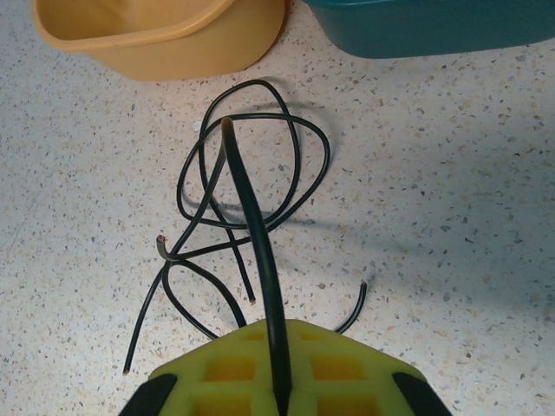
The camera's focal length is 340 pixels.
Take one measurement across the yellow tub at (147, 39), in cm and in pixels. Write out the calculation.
Physical size ~ 13.9 cm
Edges: (44, 40), (274, 40)
Size in the image = 274 - 44 = 230 px
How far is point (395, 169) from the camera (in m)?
0.18
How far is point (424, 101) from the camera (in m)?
0.18
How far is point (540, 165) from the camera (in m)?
0.16
